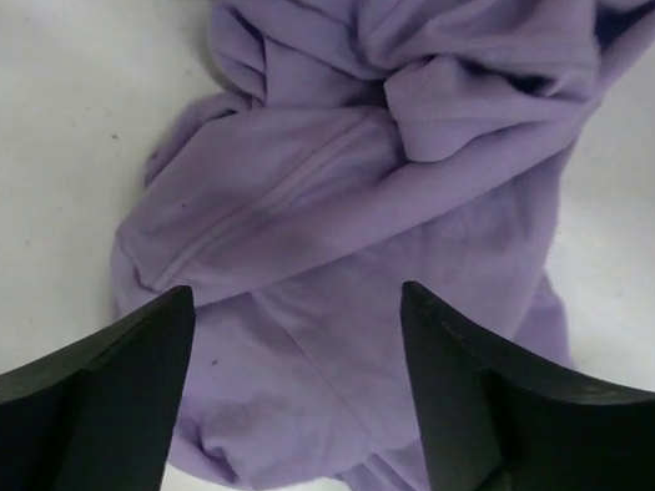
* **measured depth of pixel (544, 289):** 10.5 inches
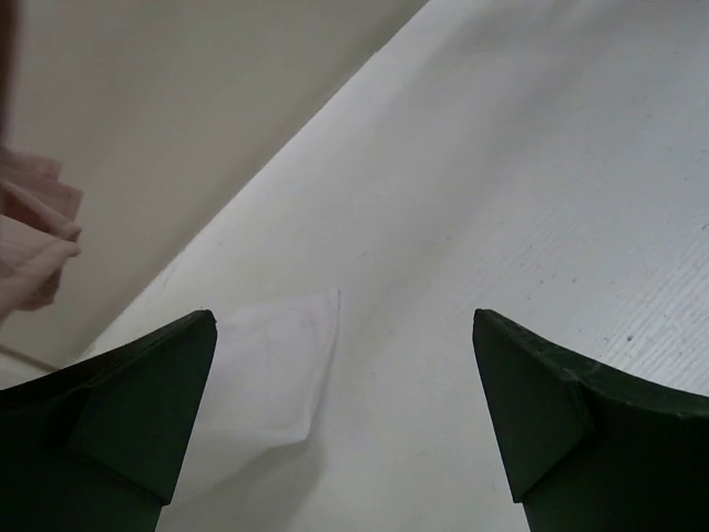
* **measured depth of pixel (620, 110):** 12.7 inches
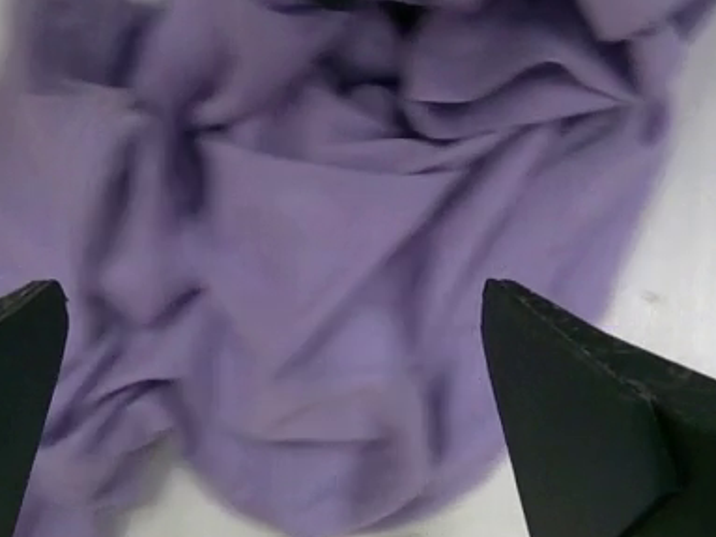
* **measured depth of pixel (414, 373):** 10.3 inches
